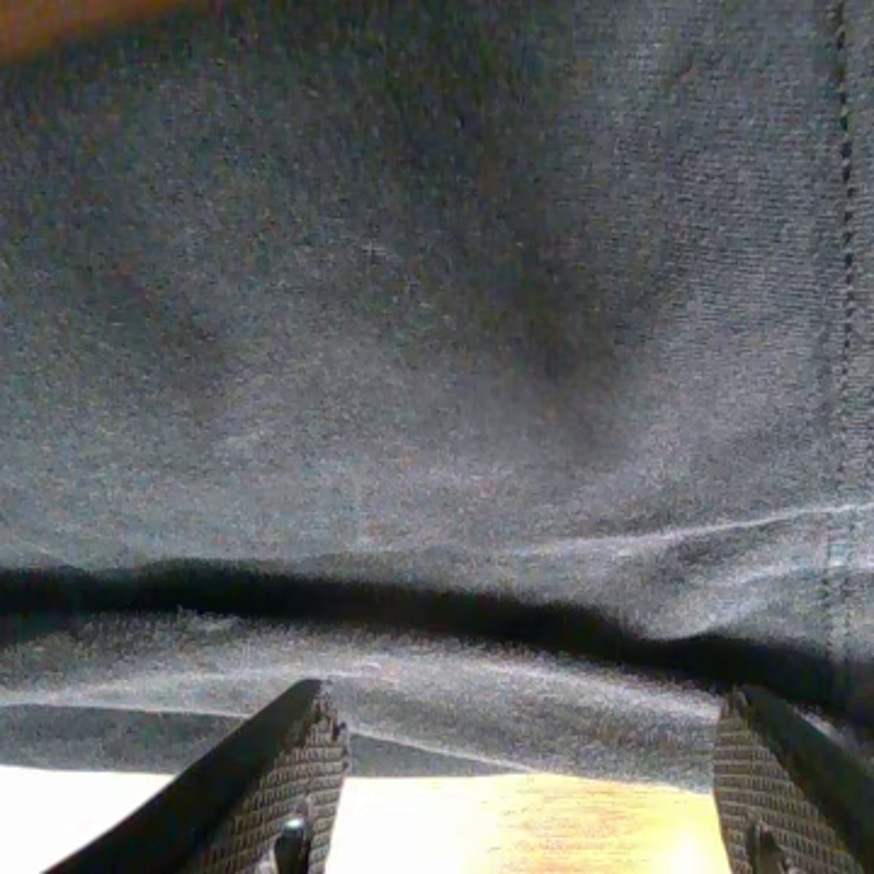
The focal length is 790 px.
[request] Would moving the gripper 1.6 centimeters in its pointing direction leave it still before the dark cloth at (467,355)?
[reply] yes
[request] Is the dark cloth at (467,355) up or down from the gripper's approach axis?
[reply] up
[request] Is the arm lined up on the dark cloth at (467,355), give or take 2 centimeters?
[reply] no
